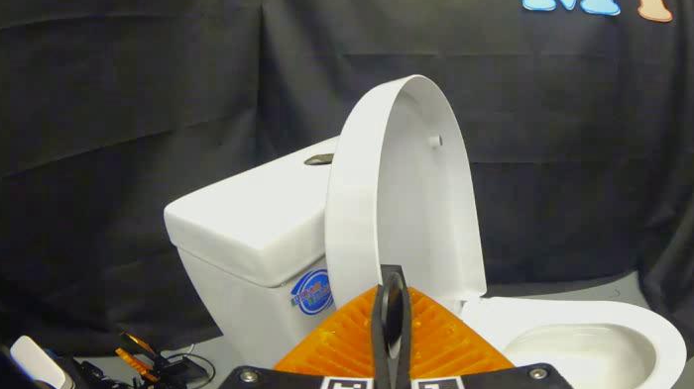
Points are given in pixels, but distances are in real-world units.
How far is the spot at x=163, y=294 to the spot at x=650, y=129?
1579 millimeters
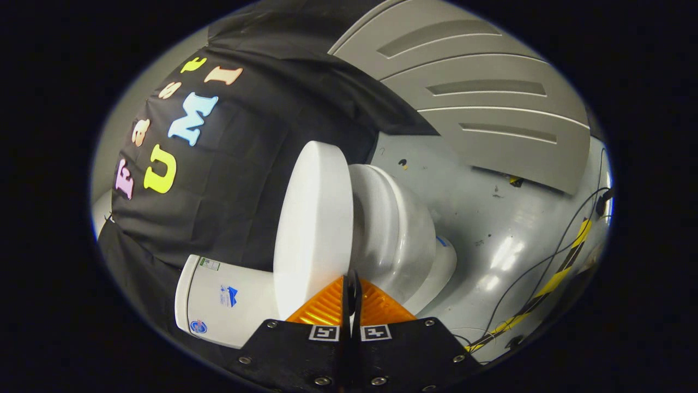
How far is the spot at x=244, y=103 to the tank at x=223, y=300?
991 millimeters
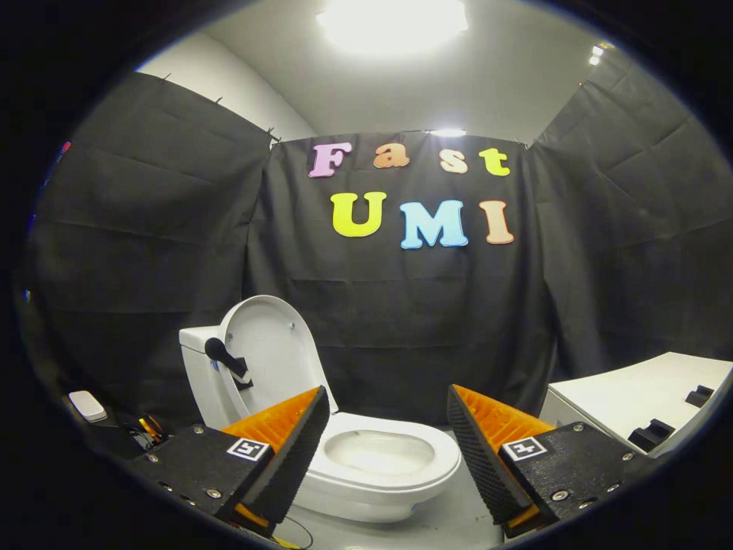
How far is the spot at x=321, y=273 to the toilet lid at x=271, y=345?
740 millimeters
